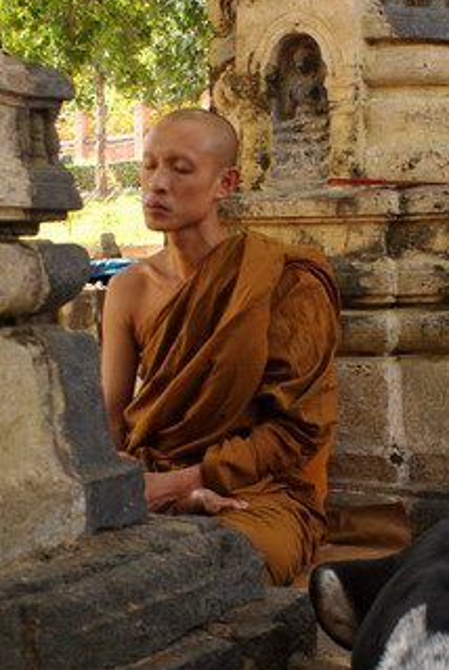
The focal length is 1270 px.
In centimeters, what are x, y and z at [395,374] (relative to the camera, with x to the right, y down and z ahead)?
(65, 15, 484)

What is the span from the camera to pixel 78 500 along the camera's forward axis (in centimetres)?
290

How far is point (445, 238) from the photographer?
4896mm

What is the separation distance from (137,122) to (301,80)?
34.1m

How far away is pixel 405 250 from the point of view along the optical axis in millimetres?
4969

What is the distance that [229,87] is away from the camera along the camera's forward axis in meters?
5.50

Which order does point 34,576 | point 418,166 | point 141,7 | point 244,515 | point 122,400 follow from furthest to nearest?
point 141,7 > point 418,166 > point 122,400 > point 244,515 > point 34,576

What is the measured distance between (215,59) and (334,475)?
2058mm

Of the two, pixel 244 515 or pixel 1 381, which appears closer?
pixel 1 381

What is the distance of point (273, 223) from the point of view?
5182 mm

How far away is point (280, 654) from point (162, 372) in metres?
1.28

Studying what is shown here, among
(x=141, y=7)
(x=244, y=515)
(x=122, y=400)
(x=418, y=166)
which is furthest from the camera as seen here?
(x=141, y=7)

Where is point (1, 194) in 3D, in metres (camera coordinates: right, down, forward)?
(-0.50, -0.32, 2.87)

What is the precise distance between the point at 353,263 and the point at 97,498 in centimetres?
226

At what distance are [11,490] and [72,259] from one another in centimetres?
60

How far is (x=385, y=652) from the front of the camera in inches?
93.5

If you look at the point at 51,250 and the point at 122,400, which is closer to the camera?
the point at 51,250

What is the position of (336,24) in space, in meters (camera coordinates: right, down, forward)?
(0.46, -1.26, 5.13)

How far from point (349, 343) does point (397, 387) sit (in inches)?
10.0

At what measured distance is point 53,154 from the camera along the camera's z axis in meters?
3.07

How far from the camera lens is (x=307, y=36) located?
17.3 ft

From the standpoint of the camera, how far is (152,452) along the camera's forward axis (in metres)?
4.02

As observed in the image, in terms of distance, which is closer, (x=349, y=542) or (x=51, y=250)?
(x=51, y=250)
